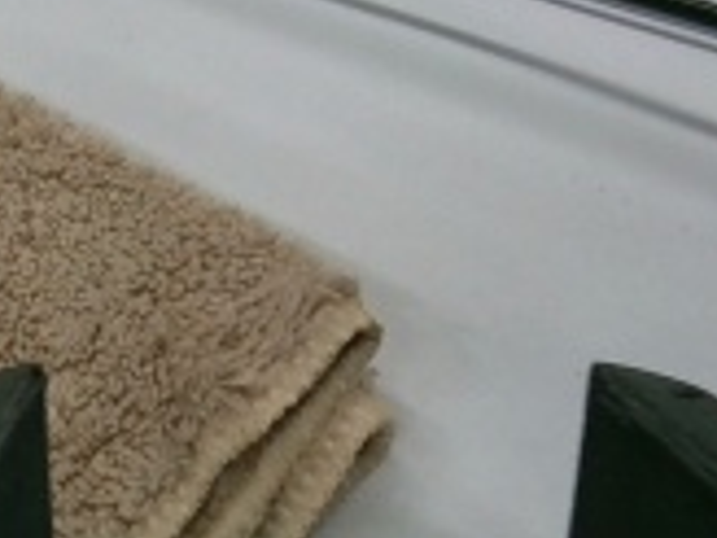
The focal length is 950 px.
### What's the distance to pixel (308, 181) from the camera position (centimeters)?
Maybe 18.4 centimeters.

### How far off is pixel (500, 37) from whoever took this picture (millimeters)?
Approximately 207 millimeters.

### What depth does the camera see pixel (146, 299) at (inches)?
It's roughly 5.6 inches from the lens.

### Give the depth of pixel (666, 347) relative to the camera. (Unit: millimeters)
Close to 156 millimeters.

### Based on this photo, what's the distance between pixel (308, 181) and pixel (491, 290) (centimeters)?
4.2 centimeters

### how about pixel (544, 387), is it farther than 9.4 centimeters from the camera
yes

